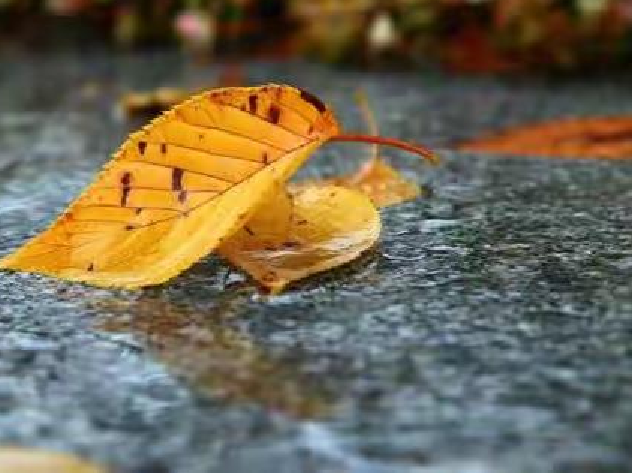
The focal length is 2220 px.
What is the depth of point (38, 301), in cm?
38.8
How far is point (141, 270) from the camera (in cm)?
39.0
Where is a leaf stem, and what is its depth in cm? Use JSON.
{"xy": [391, 144], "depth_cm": 42.6}
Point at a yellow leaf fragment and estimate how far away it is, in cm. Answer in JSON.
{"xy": [178, 187], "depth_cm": 40.3}
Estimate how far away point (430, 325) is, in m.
0.365
